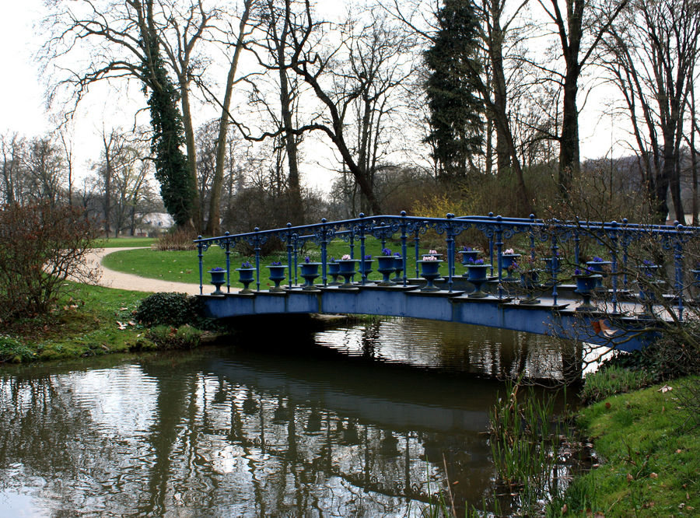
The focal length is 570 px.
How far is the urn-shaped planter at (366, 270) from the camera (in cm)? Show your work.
Edges: (366, 255), (364, 282)
Actual size ≈ 46.0 cm
Apparent size = sqrt((366 - 364)^2 + (282 - 255)^2) = 27 px
Distance = focal length * actual size / apparent size = 570 * 46.0 / 27 = 971.1 cm
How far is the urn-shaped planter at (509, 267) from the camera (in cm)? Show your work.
Edges: (511, 253), (511, 281)
Actual size ≈ 38.9 cm
Apparent size = 281 - 253 = 28 px
Distance = focal length * actual size / apparent size = 570 * 38.9 / 28 = 791.9 cm
